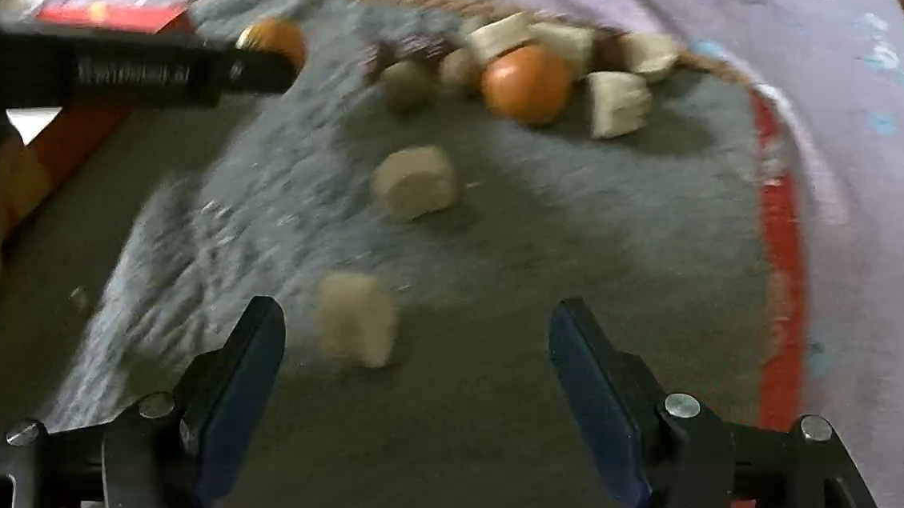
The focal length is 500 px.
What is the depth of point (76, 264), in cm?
18.3
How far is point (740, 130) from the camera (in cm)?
18.4
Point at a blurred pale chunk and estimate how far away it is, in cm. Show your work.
Location: (359, 318)
Endpoints: (359, 273), (359, 364)
Size in pixels = 364 - 273 = 91 px
Actual size ≈ 3.0 cm
Distance from the camera = focal length * actual size / size in pixels = 500 * 3.0 / 91 = 16.5 cm
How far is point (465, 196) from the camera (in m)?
0.190
